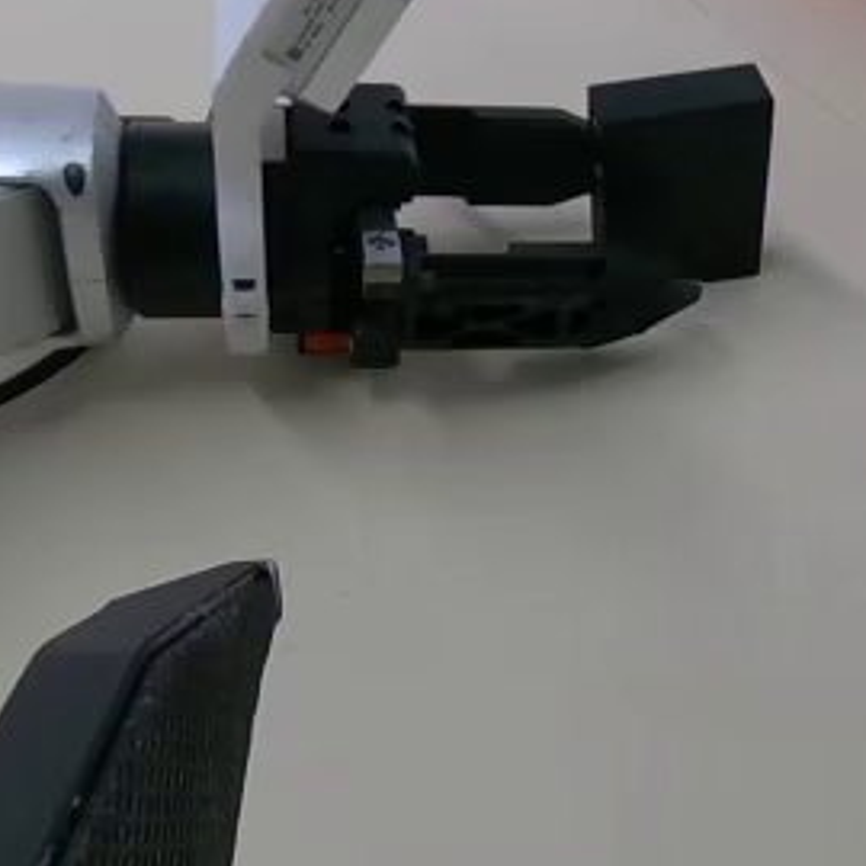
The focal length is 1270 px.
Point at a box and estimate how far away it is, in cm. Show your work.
Location: (684, 165)
Endpoints: (598, 173), (768, 173)
Apparent size = 768 − 598 = 170 px
True size ≈ 4.5 cm
Depth = focal length × true size / apparent size = 1270 × 4.5 / 170 = 33.6 cm
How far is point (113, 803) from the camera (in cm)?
6.8
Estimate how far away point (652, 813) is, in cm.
22.4
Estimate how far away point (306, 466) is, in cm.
29.2
